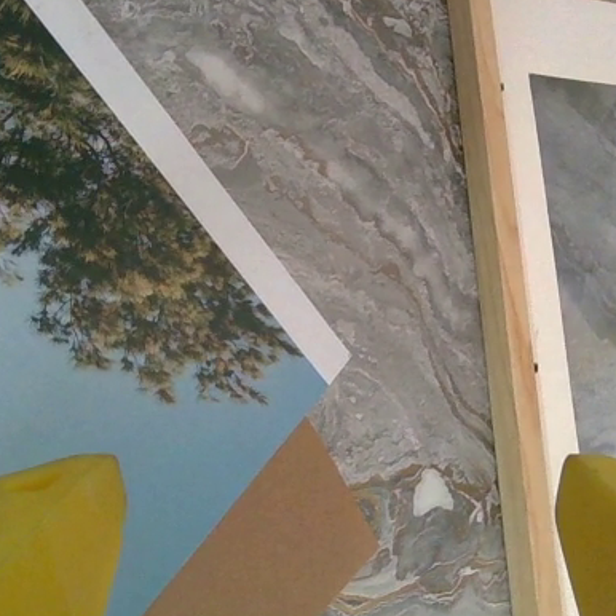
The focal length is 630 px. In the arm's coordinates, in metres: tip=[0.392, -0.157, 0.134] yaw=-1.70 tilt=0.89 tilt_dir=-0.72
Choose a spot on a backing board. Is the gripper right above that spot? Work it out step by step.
Backing board: at (276, 556)
Going straight down, the gripper lands at: (120, 454)
Error right in the picture ≈ 0.055 m
Error up in the picture ≈ -0.034 m
Picture right, in the arm's axes = (cos(yaw), sin(yaw)) = (cos(-1.70), sin(-1.70)) = (-0.129, -0.992)
Picture up, in the arm's axes = (-sin(yaw), cos(yaw)) = (0.992, -0.129)
Move = error right × picture right + error up × picture up = 0.055 × (-0.129, -0.992) + (-0.034) × (0.992, -0.129) = (-0.041, -0.050) m
New position = tip + move = (0.392, -0.157) + (-0.041, -0.050) = (0.351, -0.207) m
Distance to move = √((-0.041)² + (-0.050)²) = 0.065 m
Lined up (within 0.02 m)? 0.065 ≥ 0.02, so no
